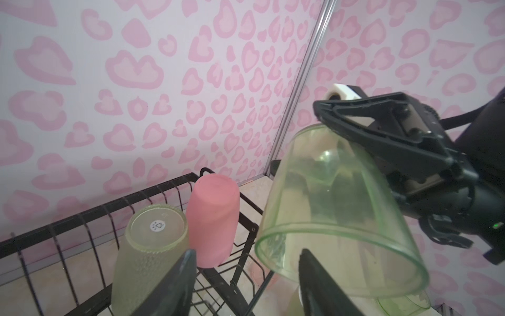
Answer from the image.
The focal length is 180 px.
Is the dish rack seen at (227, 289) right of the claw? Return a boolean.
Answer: False
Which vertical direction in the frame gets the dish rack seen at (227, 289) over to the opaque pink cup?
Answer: Up.
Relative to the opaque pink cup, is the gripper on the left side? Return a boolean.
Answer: False
